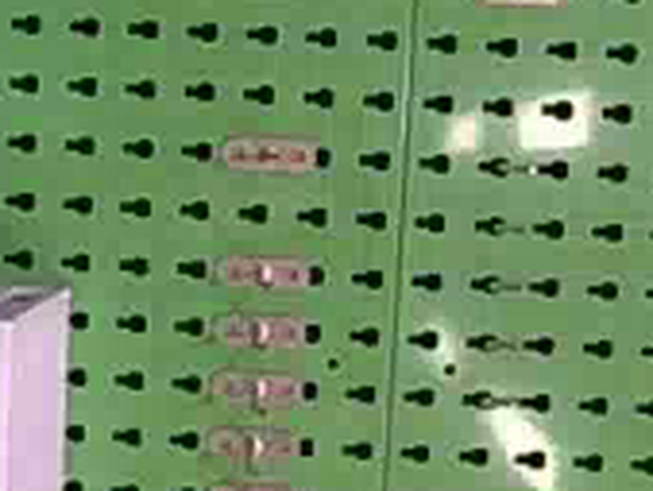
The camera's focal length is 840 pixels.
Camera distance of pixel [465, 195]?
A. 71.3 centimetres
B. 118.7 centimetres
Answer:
A
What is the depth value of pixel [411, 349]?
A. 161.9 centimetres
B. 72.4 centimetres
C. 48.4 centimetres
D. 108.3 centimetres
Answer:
B
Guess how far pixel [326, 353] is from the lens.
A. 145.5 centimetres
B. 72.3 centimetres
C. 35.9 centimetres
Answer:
B
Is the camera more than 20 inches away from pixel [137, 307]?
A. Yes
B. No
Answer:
A
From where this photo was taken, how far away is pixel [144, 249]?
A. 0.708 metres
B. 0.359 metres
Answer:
A
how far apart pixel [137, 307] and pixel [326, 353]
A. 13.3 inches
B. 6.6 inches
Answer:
B
